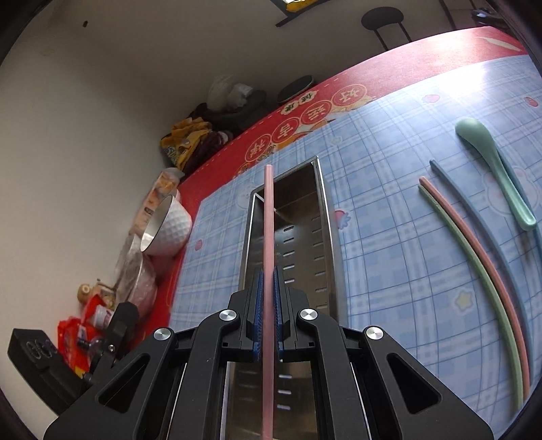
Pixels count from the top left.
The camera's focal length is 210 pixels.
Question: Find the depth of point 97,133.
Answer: About 628 millimeters.

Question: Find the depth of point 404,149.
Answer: About 180 millimeters.

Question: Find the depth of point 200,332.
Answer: About 67 millimeters.

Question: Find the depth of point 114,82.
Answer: About 706 millimeters.

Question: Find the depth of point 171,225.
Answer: About 387 millimeters.

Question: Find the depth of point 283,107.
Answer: About 456 millimeters.

